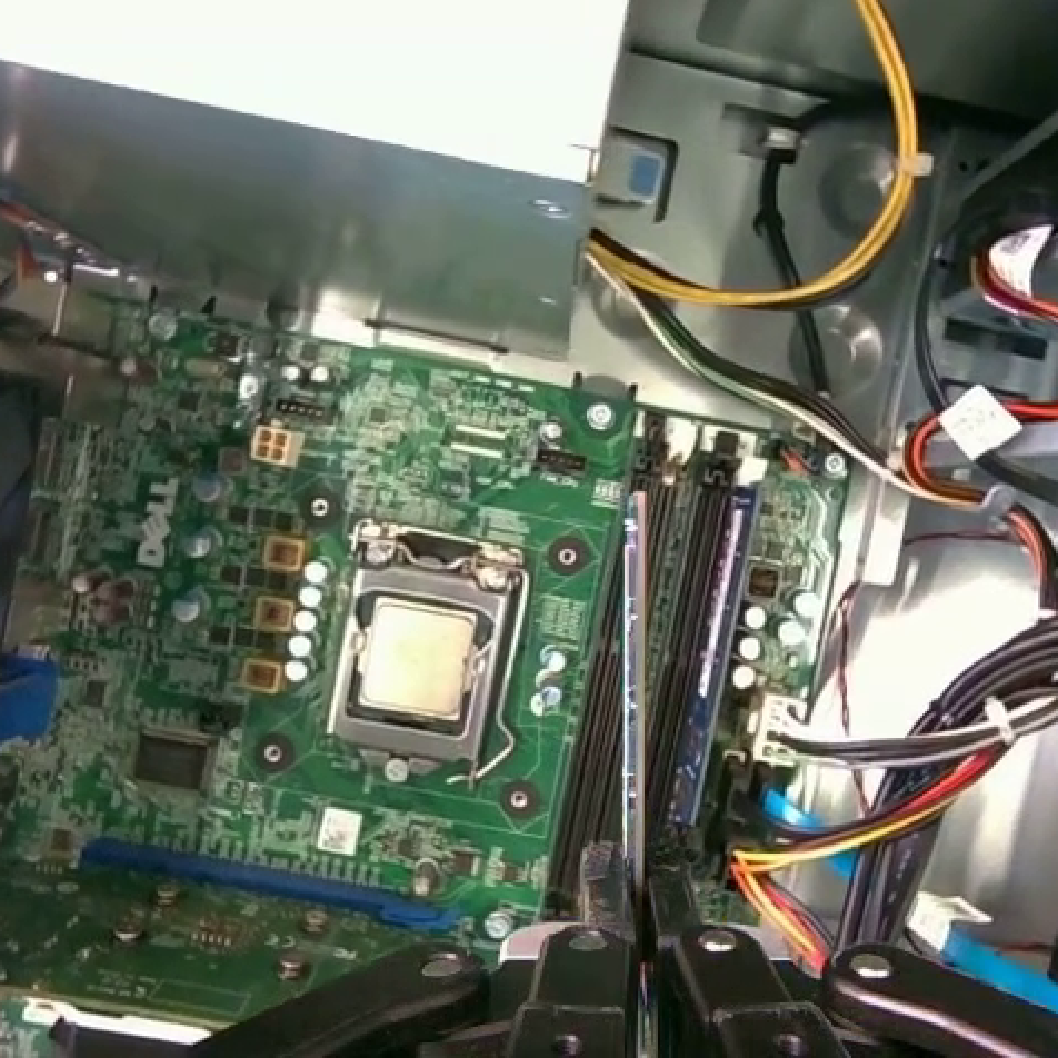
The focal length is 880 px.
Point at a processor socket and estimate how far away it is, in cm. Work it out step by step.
Pixel: (434, 625)
Edge pixels: (402, 756), (446, 536)
Size in pixels = √((446 − 402)² + (756 − 536)²) = 224 px
True size ≈ 6.6 cm
Depth = focal length × true size ÷ size in pixels = 880 × 6.6 ÷ 224 = 25.9 cm
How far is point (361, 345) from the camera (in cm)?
26.9
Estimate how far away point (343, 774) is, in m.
0.27
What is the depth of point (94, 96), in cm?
12.7
